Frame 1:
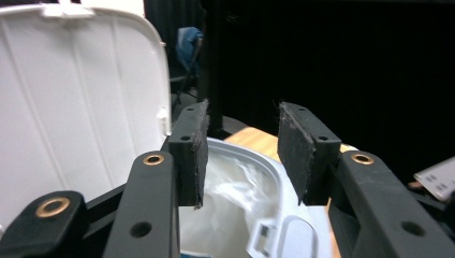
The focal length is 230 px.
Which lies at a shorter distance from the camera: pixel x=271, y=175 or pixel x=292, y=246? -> pixel x=292, y=246
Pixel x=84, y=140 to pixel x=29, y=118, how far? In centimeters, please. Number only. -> 3.8
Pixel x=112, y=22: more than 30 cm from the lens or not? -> No
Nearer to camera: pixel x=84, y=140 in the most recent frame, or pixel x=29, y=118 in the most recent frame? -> pixel x=29, y=118 in the most recent frame
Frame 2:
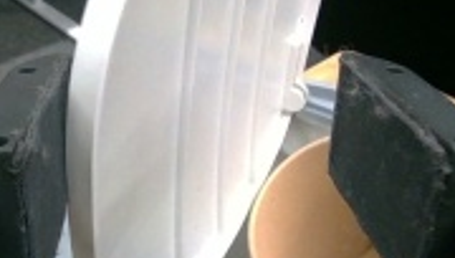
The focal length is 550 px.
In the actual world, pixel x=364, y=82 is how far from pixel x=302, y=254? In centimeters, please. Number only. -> 15.4
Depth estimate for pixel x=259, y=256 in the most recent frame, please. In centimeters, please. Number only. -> 21.2
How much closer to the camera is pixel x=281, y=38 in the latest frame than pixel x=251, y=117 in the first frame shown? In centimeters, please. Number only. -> 148.9
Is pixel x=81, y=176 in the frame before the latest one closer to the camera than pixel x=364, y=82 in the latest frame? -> No
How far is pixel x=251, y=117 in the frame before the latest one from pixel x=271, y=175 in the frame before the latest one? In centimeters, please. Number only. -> 151.7
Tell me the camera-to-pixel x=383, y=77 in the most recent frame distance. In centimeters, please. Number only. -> 10.0
